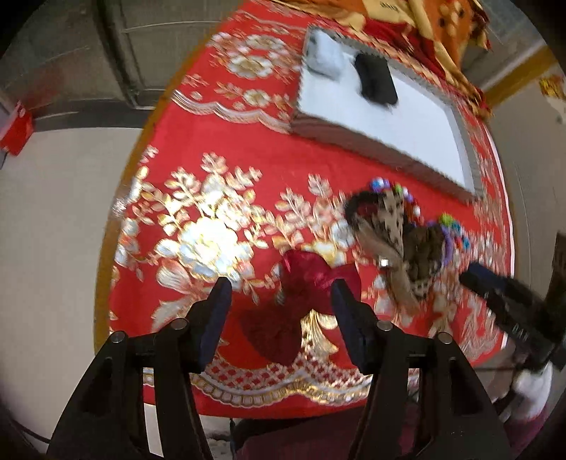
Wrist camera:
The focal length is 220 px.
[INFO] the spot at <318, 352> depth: 180 mm
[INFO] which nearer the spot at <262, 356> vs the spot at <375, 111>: the spot at <262, 356>
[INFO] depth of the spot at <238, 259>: 182 mm
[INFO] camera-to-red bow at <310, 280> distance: 169 mm
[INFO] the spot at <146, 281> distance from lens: 159 mm
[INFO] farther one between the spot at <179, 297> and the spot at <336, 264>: the spot at <336, 264>
